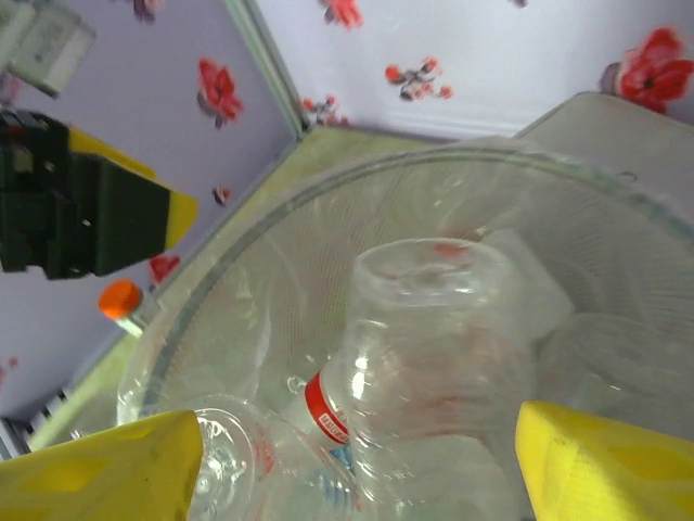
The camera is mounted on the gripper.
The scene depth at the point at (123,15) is 60.5 cm.
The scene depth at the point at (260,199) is 75.8 cm.
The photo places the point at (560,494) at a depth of 7.5 cm.
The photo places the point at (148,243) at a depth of 22.8 cm.
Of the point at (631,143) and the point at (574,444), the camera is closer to the point at (574,444).
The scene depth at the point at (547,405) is 8.7 cm.
